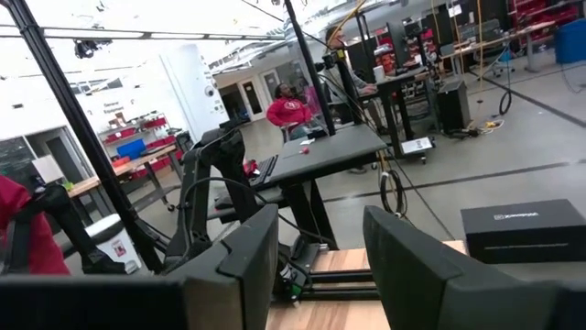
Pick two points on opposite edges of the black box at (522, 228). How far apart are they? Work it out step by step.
Actual span: about 32.0 cm
Edges: (522, 204), (524, 262)
Span in pixels = sqrt((524 - 522)^2 + (262 - 204)^2) = 58 px
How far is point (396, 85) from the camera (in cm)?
304.4
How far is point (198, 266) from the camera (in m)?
0.06
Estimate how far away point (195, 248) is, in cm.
48.1
